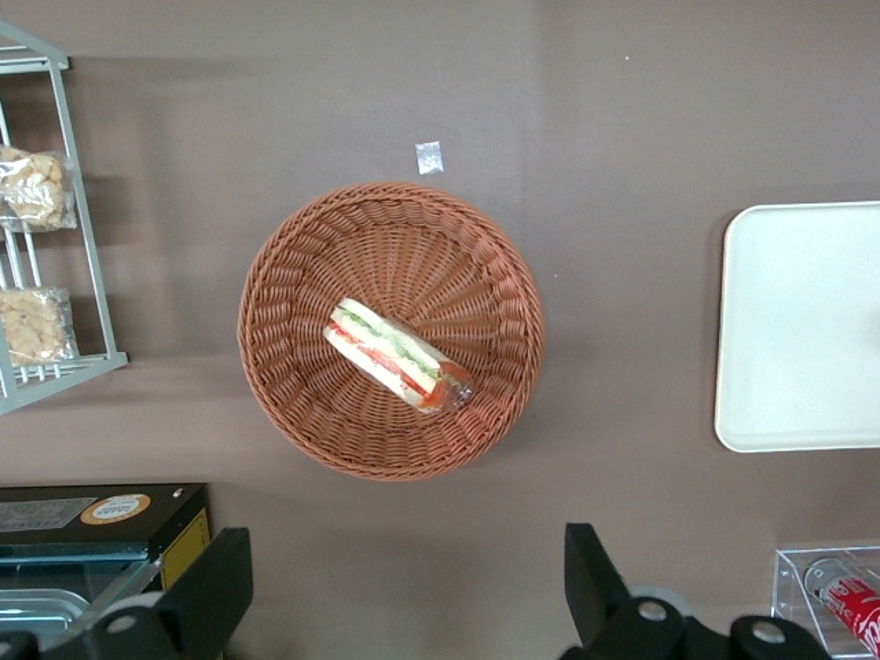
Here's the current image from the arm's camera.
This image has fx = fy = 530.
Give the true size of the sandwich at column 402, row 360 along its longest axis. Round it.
Approx. 15 centimeters.
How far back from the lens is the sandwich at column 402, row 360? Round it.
Approx. 47 centimeters.
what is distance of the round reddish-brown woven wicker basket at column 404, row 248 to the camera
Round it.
Approx. 54 centimeters.
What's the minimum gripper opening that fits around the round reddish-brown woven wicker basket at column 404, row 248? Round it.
Approx. 29 centimeters.
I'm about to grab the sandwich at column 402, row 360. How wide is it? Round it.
Approx. 5 centimeters.
